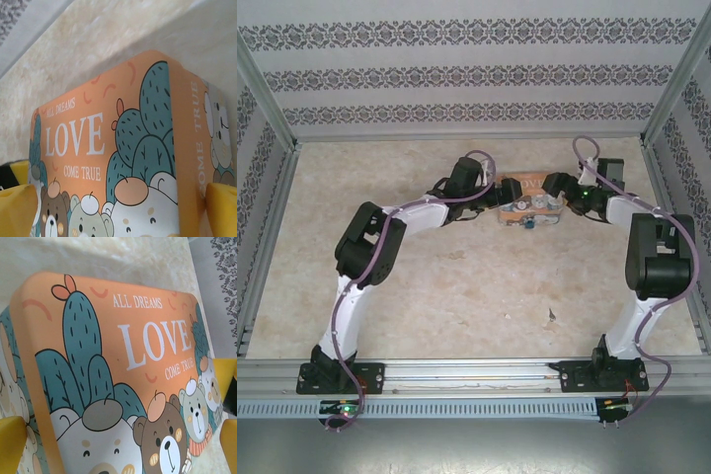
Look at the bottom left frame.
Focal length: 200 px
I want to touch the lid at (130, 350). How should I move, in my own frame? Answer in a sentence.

I can touch the lid at (130, 350) with my fingertips by moving 0.1 in to the right, 1.2 in up and 1.0 in forward.

